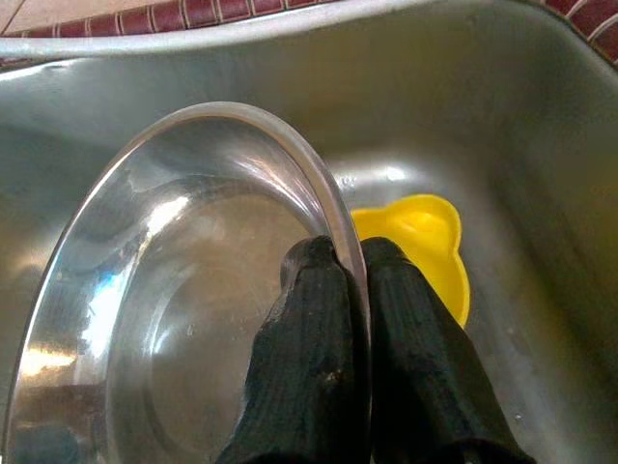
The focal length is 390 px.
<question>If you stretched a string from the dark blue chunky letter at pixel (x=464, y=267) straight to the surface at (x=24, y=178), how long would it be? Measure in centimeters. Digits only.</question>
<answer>Not visible.</answer>
<question>Point to the yellow cup, then give the depth in centimeters.</question>
<answer>(x=425, y=243), 24cm</answer>
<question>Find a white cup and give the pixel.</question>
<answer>No white cup in this image.</answer>
<question>How far away does the surface at (x=412, y=42) sit from the point where this was shot? Measure in centimeters. Digits only.</question>
<answer>22</answer>
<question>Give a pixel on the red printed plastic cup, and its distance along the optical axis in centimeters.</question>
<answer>No red printed plastic cup in view.</answer>
